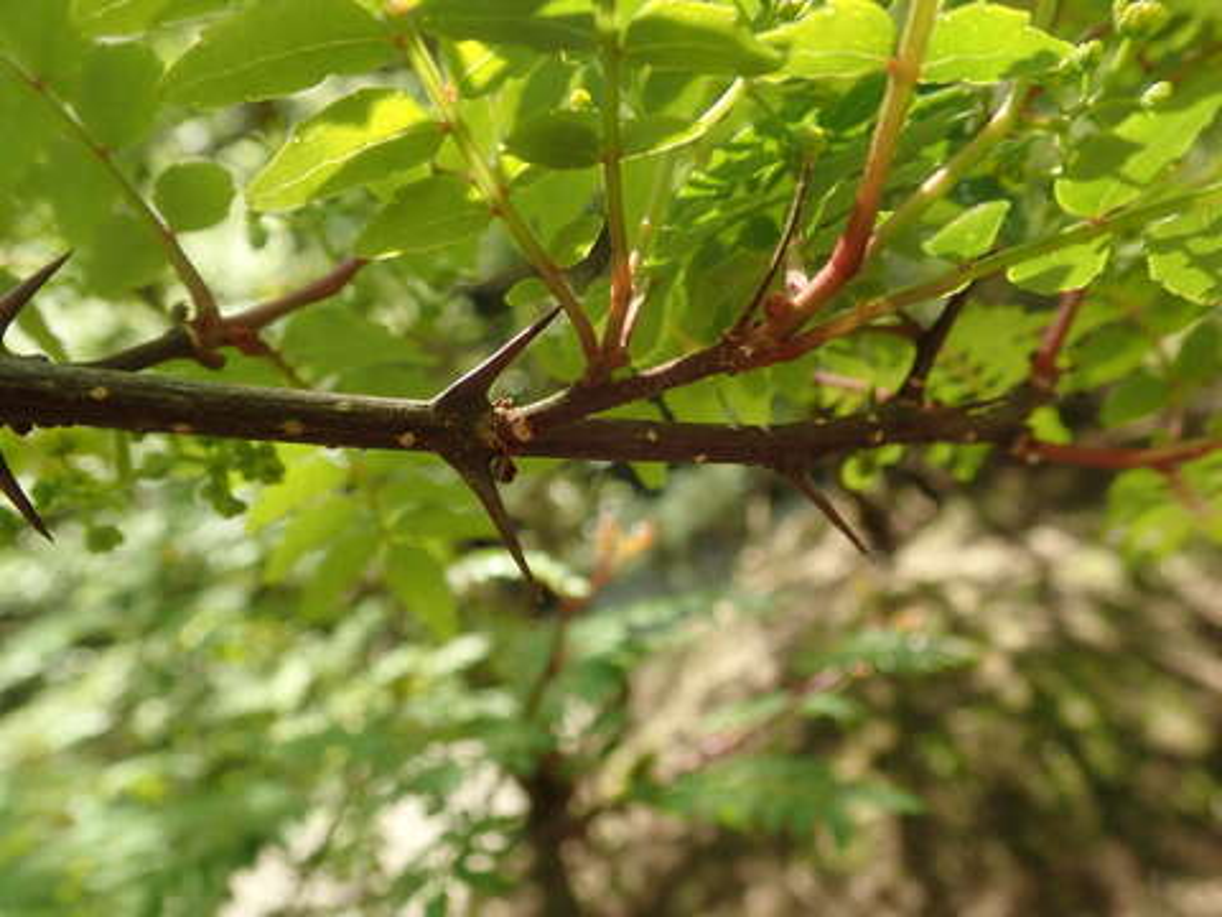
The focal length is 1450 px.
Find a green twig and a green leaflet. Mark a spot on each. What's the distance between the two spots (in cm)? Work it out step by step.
Green twig: at (495, 187), depth ≈ 12.6 cm
Green leaflet: at (347, 149), depth ≈ 12.2 cm
Gap across the image ≈ 1.2 cm
Depth gap = 12.6 − 12.2 = 0.4 cm
Total distance = √(gap across the image² + depth gap²) = √(1.2² + 0.4²) = 1.3 cm
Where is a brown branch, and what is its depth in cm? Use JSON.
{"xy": [232, 324], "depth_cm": 16.1}
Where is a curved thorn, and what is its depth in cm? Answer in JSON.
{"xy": [492, 508], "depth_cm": 12.7}
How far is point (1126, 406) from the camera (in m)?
0.20
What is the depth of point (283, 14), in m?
0.11
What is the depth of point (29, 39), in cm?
14.3
